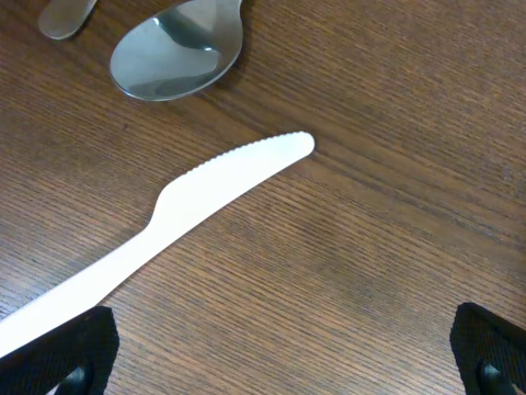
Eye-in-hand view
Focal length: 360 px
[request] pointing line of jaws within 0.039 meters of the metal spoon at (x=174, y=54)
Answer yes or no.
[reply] No.
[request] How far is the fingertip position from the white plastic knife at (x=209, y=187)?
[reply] 8.3 centimeters.
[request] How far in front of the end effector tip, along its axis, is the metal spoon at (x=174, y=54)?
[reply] 9.0 centimeters.
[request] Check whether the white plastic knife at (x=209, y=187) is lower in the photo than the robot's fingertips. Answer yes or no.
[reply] No.
